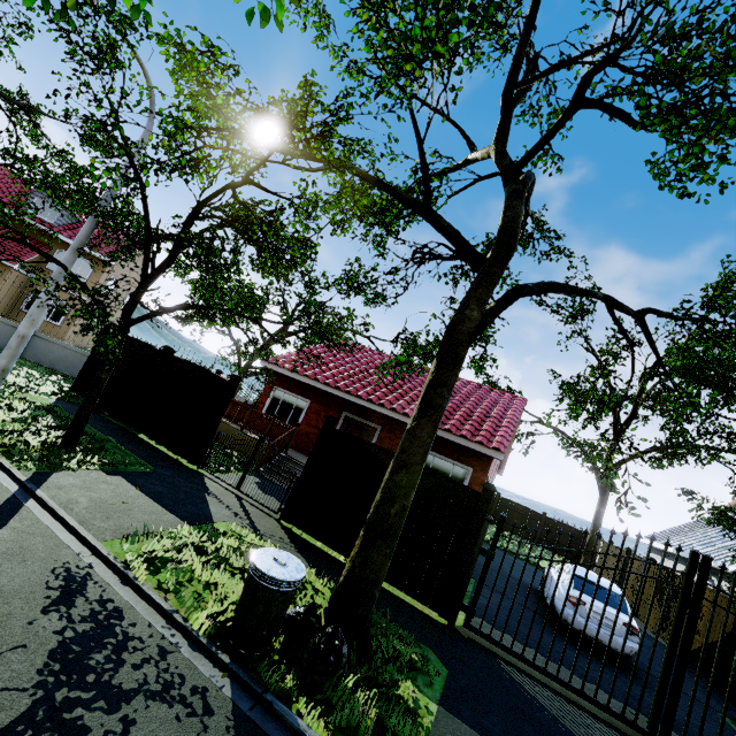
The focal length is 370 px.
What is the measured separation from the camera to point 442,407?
18.2ft

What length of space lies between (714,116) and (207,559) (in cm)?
1015

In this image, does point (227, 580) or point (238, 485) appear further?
point (238, 485)

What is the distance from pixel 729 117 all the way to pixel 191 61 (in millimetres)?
8274

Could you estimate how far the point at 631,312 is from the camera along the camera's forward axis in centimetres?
793

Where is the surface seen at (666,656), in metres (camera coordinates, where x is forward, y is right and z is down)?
(5.79, 4.69, 4.53)

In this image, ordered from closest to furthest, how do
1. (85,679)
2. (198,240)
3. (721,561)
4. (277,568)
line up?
(85,679)
(277,568)
(198,240)
(721,561)

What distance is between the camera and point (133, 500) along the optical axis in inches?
254

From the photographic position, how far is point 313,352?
59.4 ft

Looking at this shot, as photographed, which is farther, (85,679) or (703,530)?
(703,530)

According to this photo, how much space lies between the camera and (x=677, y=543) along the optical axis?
17938 mm

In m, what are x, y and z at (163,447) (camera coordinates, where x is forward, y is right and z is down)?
(10.46, -5.80, 2.27)

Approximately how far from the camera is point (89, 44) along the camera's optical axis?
5.34 meters

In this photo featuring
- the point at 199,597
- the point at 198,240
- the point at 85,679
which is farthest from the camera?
the point at 198,240

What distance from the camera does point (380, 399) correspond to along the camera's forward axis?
14.3 m

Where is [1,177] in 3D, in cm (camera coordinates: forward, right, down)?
(2475, -2463, -1280)

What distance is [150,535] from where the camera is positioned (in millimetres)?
5609

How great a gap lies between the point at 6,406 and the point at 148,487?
14.2ft

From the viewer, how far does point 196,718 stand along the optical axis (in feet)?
10.1

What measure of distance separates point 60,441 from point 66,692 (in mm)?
6466

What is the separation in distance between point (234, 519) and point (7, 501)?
350 cm

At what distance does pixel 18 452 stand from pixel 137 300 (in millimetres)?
3350

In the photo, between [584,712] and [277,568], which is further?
[584,712]
